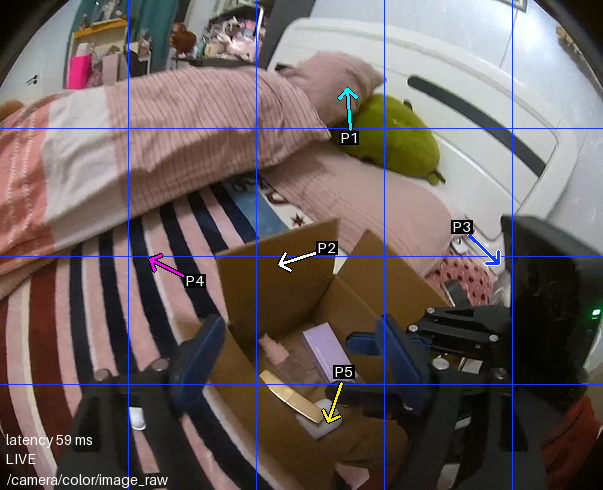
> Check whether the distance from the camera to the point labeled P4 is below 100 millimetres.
no
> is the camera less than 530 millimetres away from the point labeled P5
yes
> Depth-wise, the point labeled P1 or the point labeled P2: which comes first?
the point labeled P2
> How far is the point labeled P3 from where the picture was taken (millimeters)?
516 millimetres
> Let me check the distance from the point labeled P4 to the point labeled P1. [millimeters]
566 millimetres
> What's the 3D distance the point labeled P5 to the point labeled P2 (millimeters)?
190 millimetres
